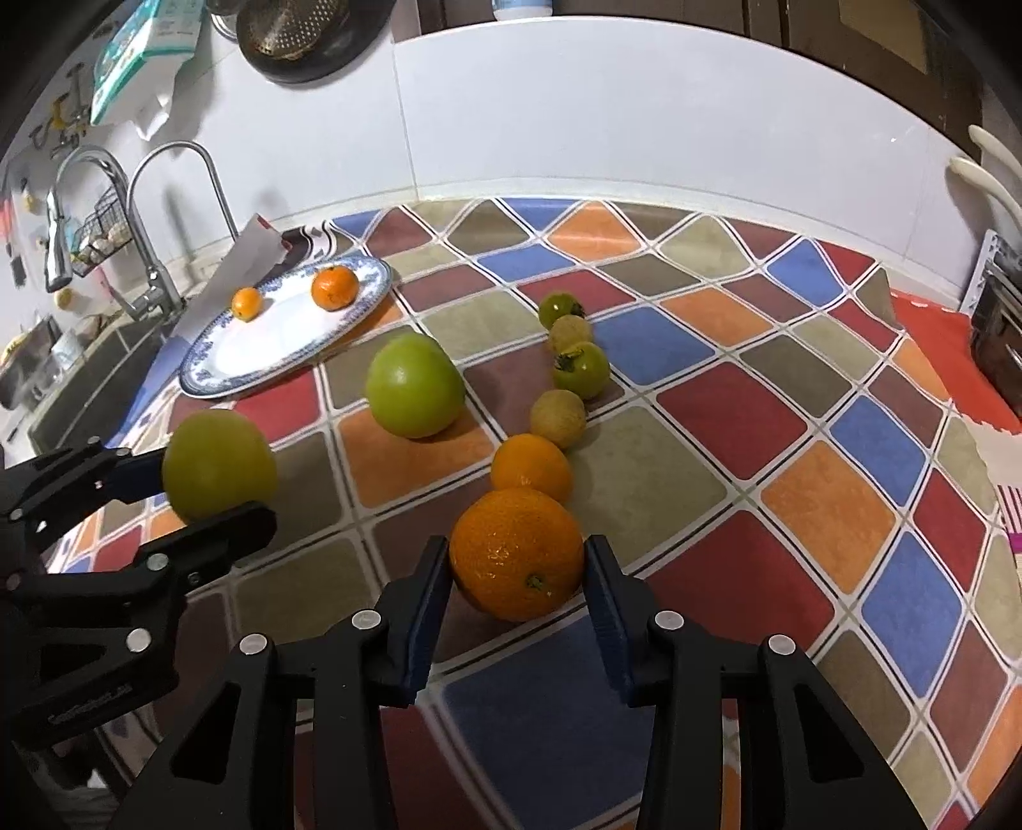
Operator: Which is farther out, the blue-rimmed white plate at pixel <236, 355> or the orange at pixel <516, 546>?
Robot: the blue-rimmed white plate
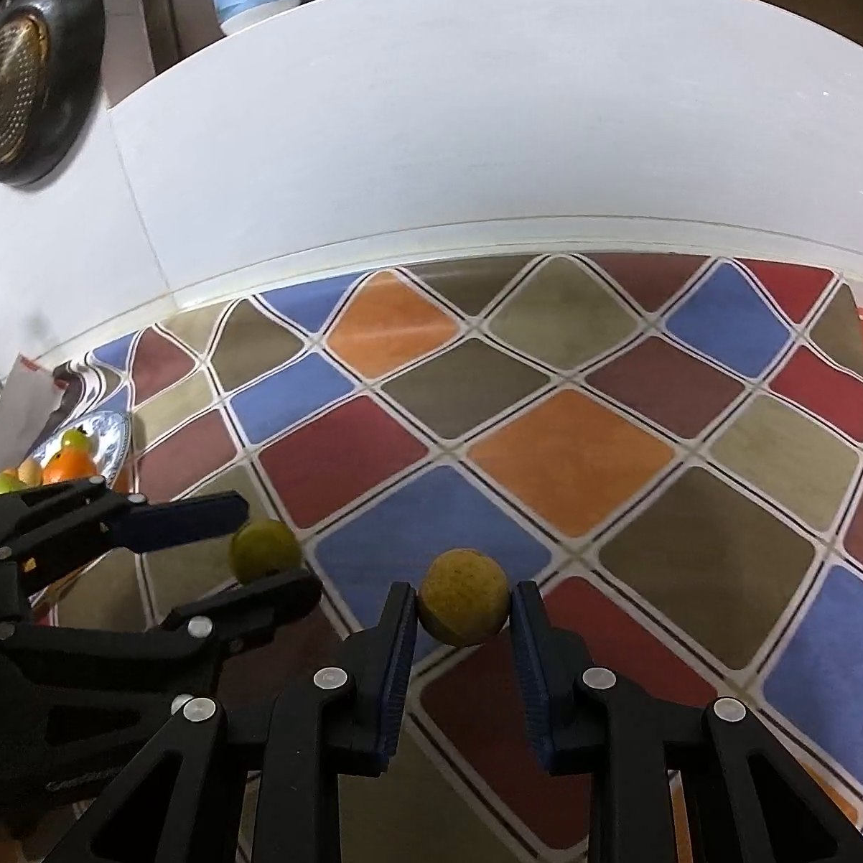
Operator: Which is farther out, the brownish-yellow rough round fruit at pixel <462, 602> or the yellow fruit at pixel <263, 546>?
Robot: the yellow fruit
